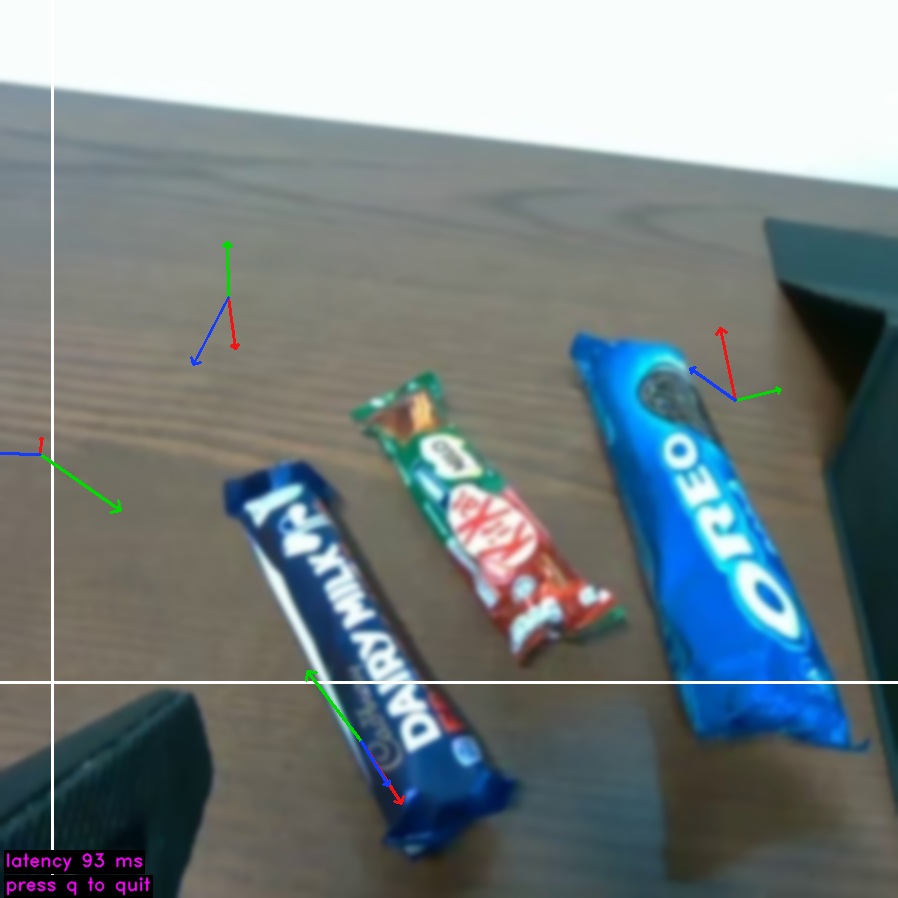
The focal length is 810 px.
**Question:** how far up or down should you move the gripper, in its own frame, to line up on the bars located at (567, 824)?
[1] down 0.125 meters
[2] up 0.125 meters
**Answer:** 1

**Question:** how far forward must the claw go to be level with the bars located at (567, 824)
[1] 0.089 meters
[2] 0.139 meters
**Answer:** 1

